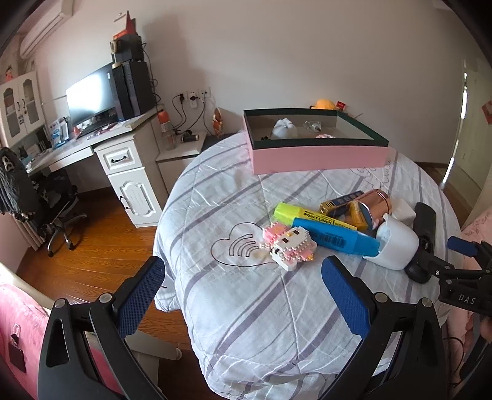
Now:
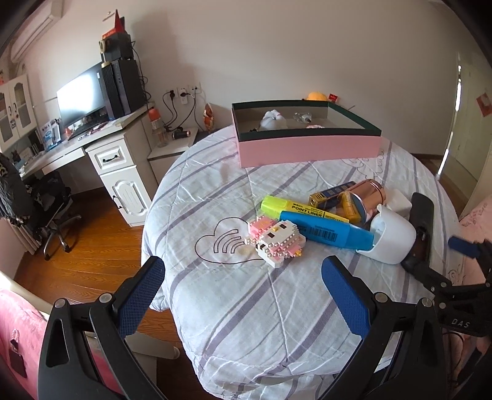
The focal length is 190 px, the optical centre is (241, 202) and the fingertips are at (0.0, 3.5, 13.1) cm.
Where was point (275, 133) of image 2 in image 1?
[287, 142]
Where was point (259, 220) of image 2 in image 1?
[273, 226]
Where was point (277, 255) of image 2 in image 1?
[291, 259]
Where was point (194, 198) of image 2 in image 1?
[208, 202]
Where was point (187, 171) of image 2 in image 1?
[200, 175]
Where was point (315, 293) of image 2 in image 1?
[324, 295]
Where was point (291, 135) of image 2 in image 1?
[303, 145]
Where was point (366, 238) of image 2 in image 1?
[372, 245]
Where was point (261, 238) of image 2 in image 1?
[276, 243]
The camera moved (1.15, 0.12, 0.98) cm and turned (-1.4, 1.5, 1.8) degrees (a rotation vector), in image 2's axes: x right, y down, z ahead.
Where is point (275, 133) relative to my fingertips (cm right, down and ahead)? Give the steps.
In image 1: (287, 142)
Lens distortion: small
Corrected for the turn = (287, 142) rotated by (1.4, -1.5, -1.8) degrees = (280, 136)
Parallax in x = 280 - 275 = 5 px, too small to triangulate
Depth ~ 27.0 cm
Right of the camera ~ 5.1 cm
Down from the camera ~ -10.5 cm
Offset = (right, down, depth) - fingertips = (5.1, -10.5, 27.0) - (0.0, 3.5, 13.1) = (5.1, -14.0, 13.9) cm
Is that point where the fingertips would close? no
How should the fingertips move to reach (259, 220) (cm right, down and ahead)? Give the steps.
In image 1: (273, 226)
Lens distortion: small
Corrected for the turn = (273, 226) rotated by (1.4, -1.5, -1.8) degrees = (268, 220)
Parallax in x = 268 - 259 = 9 px, too small to triangulate
Depth ~ 18.5 cm
Right of the camera = (x - centre x) * depth / focal length = (259 - 241) * 18.5 / 190 = 1.8 cm
Down from the camera = (y - centre y) * depth / focal length = (220 - 202) * 18.5 / 190 = 1.8 cm
Offset = (right, down, depth) - fingertips = (1.8, 1.8, 18.5) - (0.0, 3.5, 13.1) = (1.8, -1.7, 5.4) cm
Is that point where the fingertips would close? no
